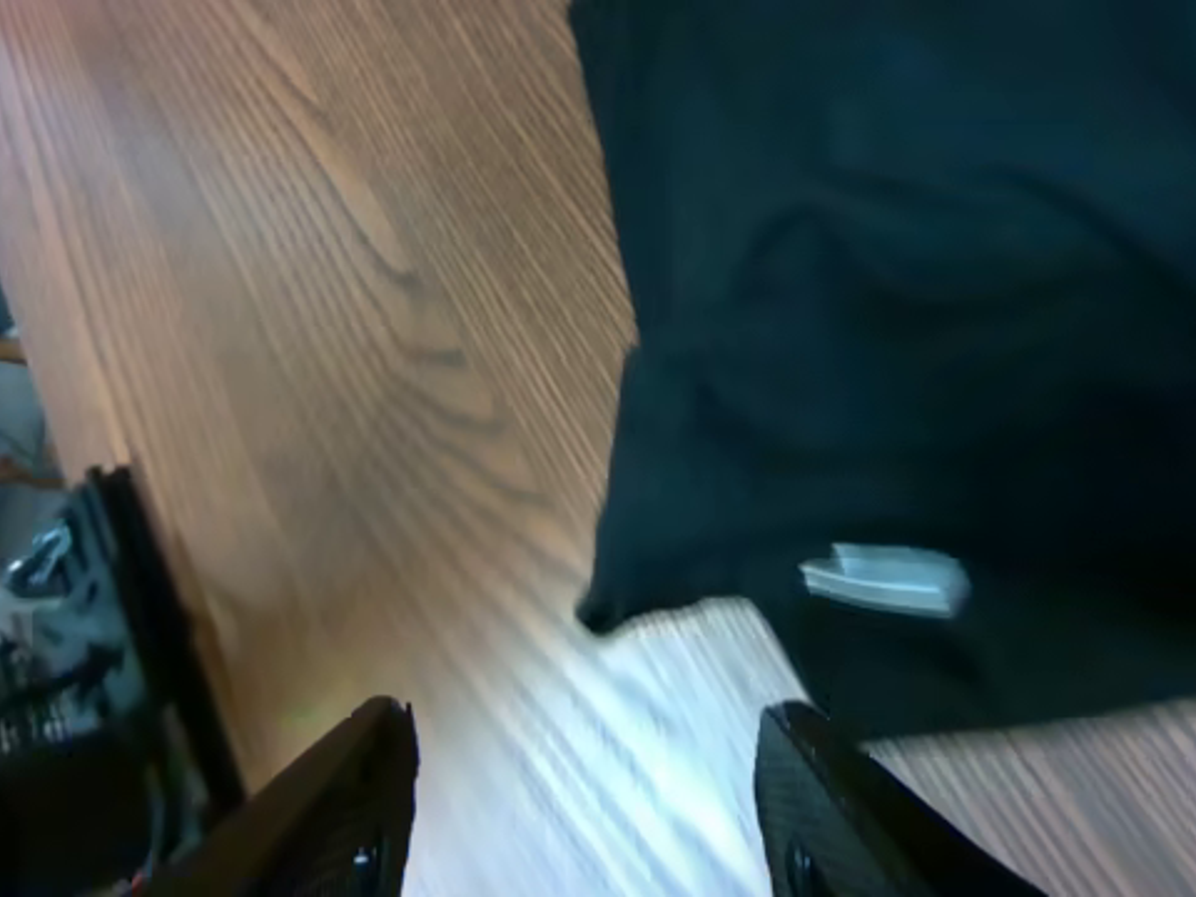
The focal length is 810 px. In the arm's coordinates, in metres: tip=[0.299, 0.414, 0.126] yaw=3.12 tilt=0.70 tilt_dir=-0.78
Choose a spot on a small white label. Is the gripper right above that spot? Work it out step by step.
Small white label: pixel (883, 579)
Spot straight below the gripper: (852, 596)
Gap right in the picture ≈ 0.008 m
Gap up in the picture ≈ 0.004 m
Picture right, in the arm's axes = (cos(yaw), sin(yaw)) = (cos(3.12), sin(3.12)) = (-1.000, 0.022)
Picture up, in the arm's axes = (-sin(yaw), cos(yaw)) = (-0.022, -1.000)
Move = gap right × picture right + gap up × picture up = 0.008 × (-1.000, 0.022) + 0.004 × (-0.022, -1.000) = (-0.008, -0.004) m
Target = tip + move = (0.299, 0.414) + (-0.008, -0.004) = (0.291, 0.410) m
Distance to move = √((-0.008)² + (-0.004)²) = 0.009 m
Lined up (within 0.02 m)? 0.009 < 0.02, so yes
